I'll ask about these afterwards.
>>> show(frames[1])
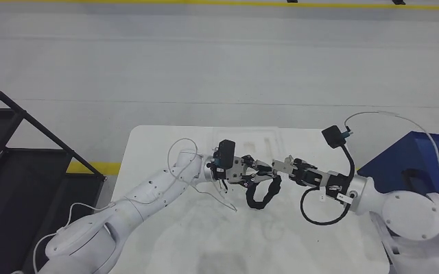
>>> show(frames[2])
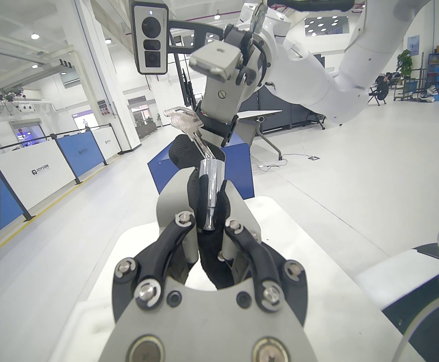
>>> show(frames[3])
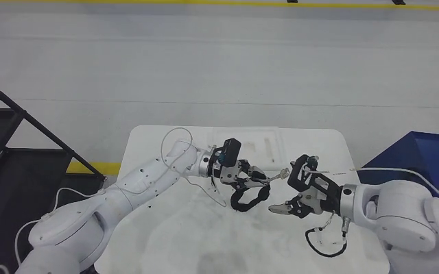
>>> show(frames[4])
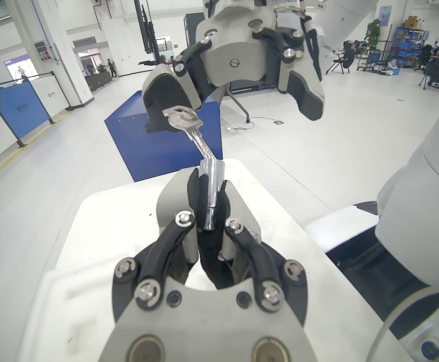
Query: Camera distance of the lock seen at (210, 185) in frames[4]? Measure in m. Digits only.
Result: 0.12
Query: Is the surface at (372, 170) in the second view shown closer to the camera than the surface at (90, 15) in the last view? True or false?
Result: True.
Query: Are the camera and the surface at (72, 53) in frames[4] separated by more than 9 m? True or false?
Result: False.
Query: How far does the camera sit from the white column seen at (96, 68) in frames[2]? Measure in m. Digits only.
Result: 4.37
